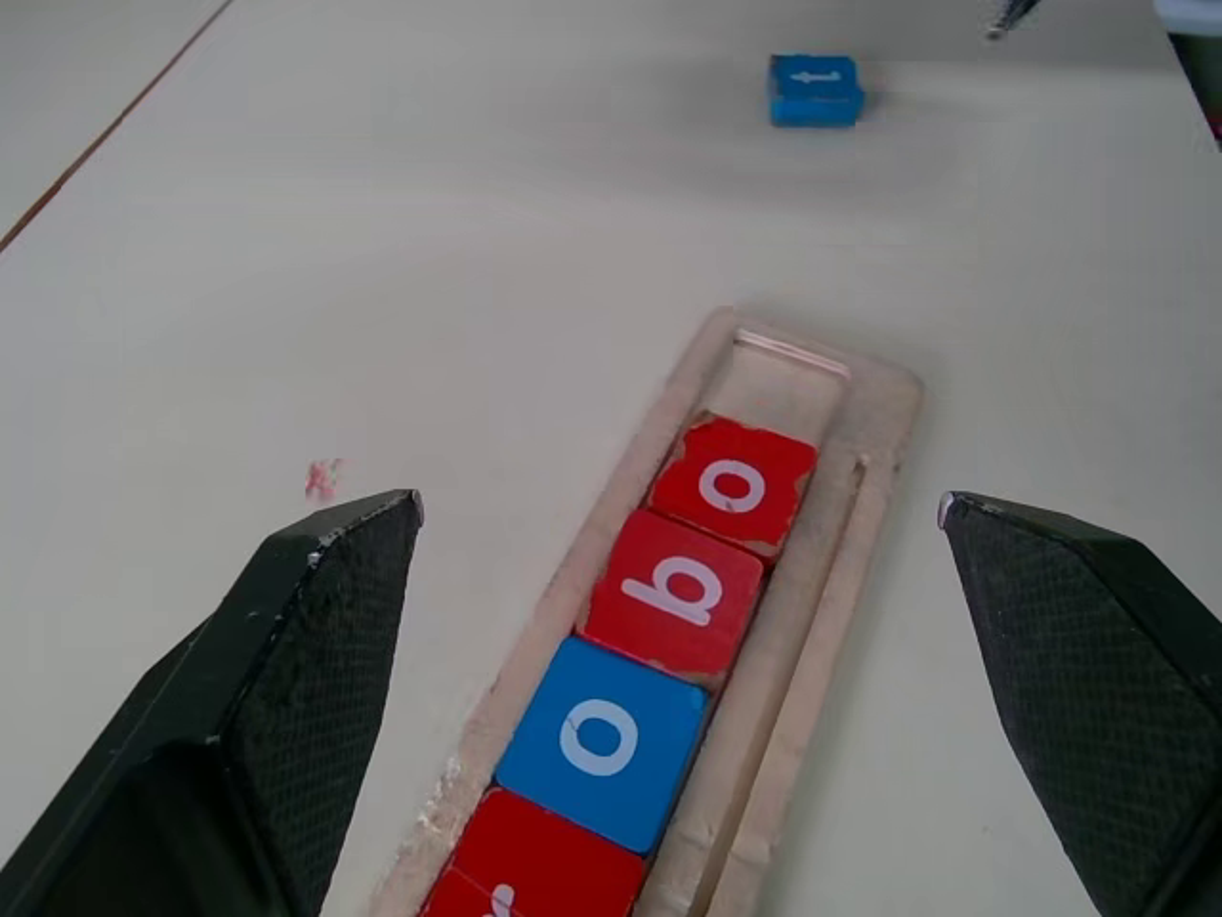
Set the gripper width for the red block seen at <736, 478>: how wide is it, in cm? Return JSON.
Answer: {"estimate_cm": 3.1}
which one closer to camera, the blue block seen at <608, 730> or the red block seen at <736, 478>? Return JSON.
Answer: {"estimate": "blue block"}
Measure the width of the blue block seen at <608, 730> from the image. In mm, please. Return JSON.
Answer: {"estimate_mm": 32}
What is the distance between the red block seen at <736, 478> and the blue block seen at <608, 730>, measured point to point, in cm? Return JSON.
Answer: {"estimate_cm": 6.3}
